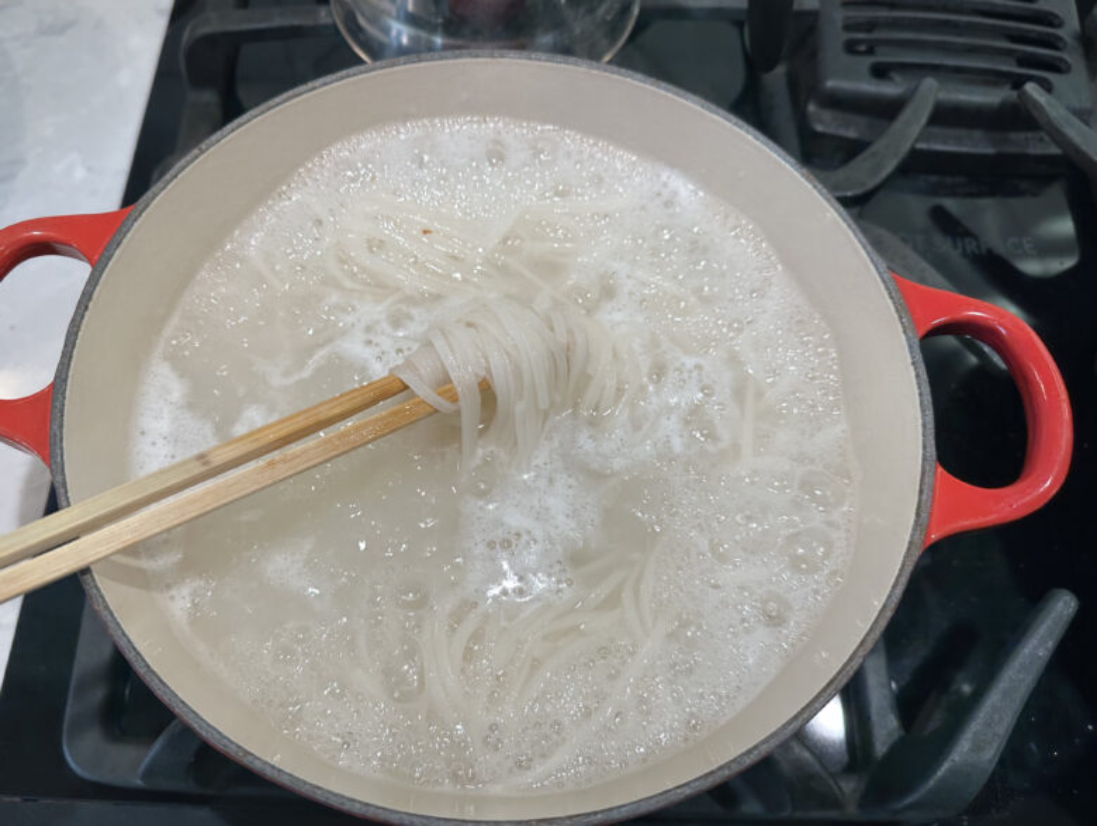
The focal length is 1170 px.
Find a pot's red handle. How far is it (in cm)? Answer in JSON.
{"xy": [1035, 403], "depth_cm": 35.5}
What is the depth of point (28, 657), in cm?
37.6
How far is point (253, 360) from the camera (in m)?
0.399
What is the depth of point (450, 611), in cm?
36.6
